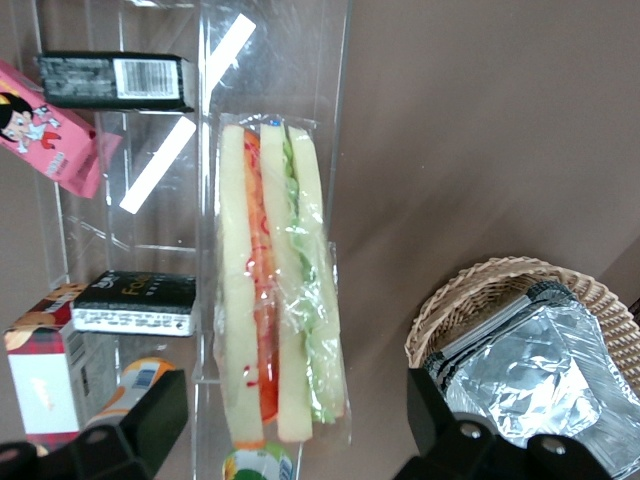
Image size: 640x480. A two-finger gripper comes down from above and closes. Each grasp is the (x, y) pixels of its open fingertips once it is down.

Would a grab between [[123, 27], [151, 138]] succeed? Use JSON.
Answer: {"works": true}

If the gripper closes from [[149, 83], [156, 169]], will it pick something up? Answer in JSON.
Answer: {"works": false, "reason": "finger_hits_object"}

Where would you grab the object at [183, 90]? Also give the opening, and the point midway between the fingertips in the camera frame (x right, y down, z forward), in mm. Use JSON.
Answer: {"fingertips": [[131, 38], [141, 129]], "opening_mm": 52, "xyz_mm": [-114, -94, 232]}

